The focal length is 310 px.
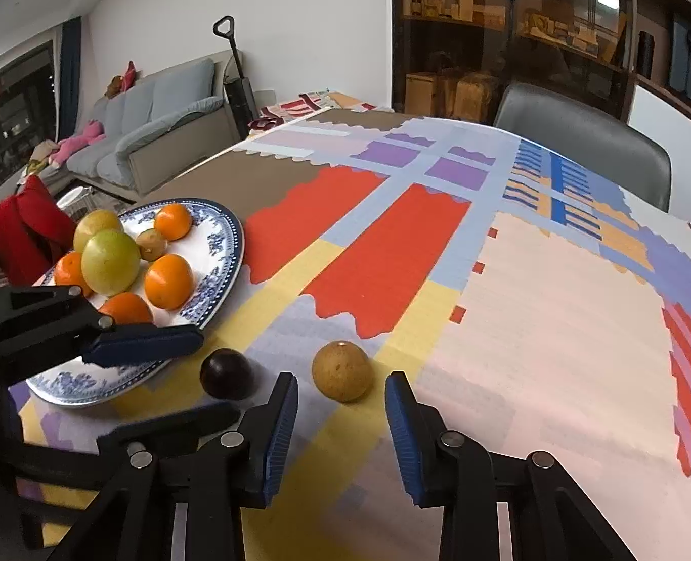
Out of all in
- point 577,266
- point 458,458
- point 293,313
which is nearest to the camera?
point 458,458

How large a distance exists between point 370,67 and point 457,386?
5.193 ft

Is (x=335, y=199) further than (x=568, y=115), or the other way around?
(x=568, y=115)

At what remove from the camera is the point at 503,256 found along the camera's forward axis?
0.701 feet

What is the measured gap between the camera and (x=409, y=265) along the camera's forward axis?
0.681 ft

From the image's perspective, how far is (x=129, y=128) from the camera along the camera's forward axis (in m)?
2.126

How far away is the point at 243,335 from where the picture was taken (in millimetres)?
170

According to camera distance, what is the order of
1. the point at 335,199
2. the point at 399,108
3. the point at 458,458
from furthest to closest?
1. the point at 399,108
2. the point at 335,199
3. the point at 458,458

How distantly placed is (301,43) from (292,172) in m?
1.565

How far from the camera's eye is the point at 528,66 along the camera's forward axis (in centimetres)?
75.5

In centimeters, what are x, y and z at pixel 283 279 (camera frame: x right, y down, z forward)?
(-4.0, -0.1, 20.2)

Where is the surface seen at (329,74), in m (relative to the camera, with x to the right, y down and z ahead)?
(-0.083, -1.102, 1.398)

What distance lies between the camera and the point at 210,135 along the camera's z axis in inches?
66.56

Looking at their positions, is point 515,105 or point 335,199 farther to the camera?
point 515,105

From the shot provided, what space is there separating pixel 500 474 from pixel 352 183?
0.275 m

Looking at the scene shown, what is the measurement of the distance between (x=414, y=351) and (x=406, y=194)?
167 millimetres

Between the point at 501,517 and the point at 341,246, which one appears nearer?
the point at 501,517

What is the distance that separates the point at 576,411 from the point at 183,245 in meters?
0.293

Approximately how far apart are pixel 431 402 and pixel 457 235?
14.0 cm

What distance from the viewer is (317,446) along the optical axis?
0.124 metres

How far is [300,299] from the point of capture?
0.618 feet

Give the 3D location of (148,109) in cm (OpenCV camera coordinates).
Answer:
(-162.6, -145.9, 193.3)

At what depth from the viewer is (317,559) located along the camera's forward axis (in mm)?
87
